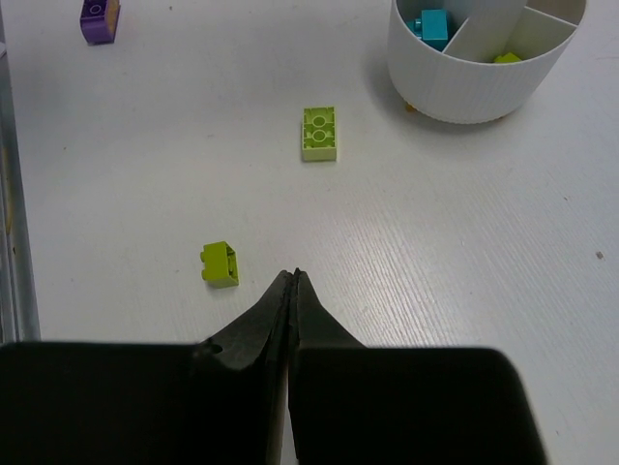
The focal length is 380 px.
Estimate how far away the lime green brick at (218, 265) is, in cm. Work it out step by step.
Physical span ≈ 3.8 cm
Edge pixels: (216, 243), (221, 287)
Span in the image = √((221 - 216)² + (287 - 243)²) = 44 px
Distance from the camera = focal length · physical span / span in the image = 380 · 3.8 / 44 = 32.8 cm
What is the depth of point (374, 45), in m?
0.412
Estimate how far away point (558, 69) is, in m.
0.379
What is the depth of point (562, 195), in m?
0.336
